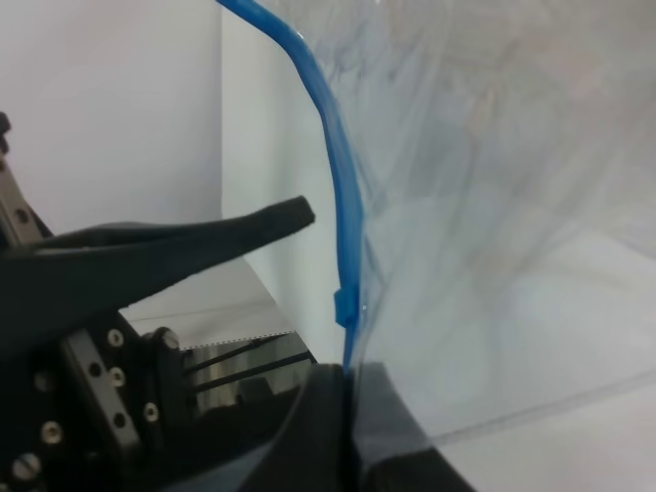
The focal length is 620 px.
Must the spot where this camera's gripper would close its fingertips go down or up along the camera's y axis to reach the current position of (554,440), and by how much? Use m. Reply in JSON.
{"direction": "down", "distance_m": 0.059}

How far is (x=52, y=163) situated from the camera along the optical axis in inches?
29.58

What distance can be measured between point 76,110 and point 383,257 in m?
0.476

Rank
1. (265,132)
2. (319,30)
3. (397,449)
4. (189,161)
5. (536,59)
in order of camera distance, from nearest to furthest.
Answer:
(397,449)
(536,59)
(319,30)
(265,132)
(189,161)

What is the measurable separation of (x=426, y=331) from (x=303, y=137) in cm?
21.5

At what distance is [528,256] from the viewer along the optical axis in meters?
0.291

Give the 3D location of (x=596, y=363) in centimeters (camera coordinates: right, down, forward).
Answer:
(11.0, 4.8, 26.1)

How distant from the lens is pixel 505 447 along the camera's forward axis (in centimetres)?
32.2

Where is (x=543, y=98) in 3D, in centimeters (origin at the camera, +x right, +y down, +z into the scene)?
(9.2, -6.3, 27.0)

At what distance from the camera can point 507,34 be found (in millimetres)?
286

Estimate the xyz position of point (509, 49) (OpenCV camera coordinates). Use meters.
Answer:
(0.082, -0.089, 0.286)

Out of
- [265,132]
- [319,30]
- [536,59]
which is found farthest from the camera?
[265,132]

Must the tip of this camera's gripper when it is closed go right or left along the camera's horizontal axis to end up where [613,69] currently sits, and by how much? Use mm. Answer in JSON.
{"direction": "right", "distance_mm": 103}

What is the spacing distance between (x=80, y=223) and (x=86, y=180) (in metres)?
0.065

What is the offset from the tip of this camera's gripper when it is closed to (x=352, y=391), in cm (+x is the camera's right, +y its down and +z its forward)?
(0.1, -0.6, -1.7)

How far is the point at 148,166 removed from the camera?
2.580ft

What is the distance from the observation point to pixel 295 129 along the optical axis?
0.534 metres

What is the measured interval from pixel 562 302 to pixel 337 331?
0.251 meters

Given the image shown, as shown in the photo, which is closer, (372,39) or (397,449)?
(397,449)

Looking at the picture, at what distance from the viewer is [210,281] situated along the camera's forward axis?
1.283 metres

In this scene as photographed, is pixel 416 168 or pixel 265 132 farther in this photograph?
pixel 265 132

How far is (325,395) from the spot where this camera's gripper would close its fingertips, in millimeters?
20

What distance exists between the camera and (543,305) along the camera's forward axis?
287mm

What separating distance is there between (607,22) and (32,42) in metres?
0.612

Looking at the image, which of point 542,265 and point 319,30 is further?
point 319,30

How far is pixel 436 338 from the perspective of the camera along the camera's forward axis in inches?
14.61

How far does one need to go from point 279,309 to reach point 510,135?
1.259 feet
